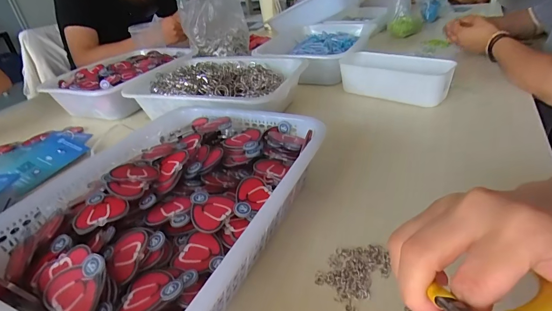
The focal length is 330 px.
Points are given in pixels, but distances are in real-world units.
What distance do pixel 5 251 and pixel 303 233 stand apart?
32.0 centimetres

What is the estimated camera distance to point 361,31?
899mm

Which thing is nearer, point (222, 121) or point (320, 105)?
point (222, 121)

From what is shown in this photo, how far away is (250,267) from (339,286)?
3.56 inches

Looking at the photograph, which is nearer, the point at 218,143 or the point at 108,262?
the point at 108,262

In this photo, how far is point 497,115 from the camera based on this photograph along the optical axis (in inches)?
23.98

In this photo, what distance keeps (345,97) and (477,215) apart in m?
0.557

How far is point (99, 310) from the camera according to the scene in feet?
0.868

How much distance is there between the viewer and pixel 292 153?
1.360ft

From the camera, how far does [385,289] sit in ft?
1.018

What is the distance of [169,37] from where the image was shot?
116.9 centimetres

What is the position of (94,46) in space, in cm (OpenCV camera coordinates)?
(-61.9, -37.2, 114.0)

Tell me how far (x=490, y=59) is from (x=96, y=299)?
86.3 centimetres

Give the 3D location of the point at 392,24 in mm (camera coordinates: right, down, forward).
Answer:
(363, -408, 1039)

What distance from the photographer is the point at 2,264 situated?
0.327 m

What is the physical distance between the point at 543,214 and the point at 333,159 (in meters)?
0.486

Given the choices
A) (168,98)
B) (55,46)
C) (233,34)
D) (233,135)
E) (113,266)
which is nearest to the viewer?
(113,266)

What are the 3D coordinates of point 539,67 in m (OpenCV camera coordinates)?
(0.472, -0.157, 0.597)

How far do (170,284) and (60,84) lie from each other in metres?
0.706

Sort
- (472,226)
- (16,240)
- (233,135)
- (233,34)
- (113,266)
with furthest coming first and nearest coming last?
(233,34) → (233,135) → (16,240) → (113,266) → (472,226)

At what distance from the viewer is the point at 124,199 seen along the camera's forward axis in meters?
0.349

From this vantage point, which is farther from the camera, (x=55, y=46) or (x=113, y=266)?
(x=55, y=46)

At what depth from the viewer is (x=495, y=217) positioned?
0.154 meters
